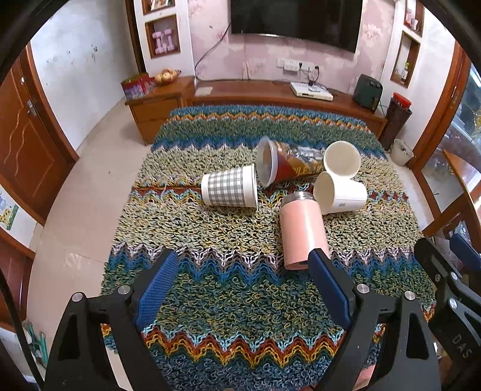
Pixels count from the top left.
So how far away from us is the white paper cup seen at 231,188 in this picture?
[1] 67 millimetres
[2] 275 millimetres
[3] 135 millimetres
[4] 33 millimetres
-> [2]
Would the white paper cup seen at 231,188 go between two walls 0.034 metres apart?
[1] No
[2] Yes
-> [1]
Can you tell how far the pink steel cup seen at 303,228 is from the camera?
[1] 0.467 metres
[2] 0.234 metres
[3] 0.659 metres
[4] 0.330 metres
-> [2]
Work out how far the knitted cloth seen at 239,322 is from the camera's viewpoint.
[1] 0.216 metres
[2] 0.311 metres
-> [1]
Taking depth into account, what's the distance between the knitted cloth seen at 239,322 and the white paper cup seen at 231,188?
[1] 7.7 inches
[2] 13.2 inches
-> [1]
